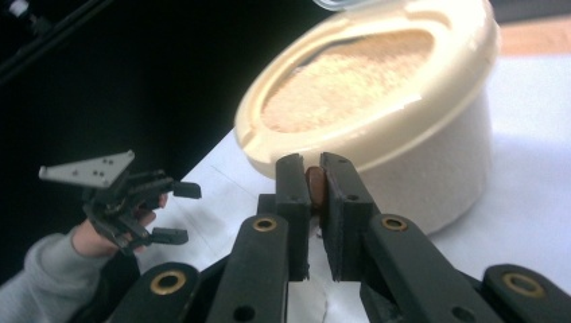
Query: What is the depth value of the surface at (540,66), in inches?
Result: 12.0 inches.
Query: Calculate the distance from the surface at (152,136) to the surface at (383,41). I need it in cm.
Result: 111.2 centimeters.
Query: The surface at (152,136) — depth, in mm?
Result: 1171 millimeters.
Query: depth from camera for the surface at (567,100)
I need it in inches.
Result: 10.4 inches.
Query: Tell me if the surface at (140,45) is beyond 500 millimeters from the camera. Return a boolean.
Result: True
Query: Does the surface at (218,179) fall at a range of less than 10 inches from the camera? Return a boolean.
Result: False
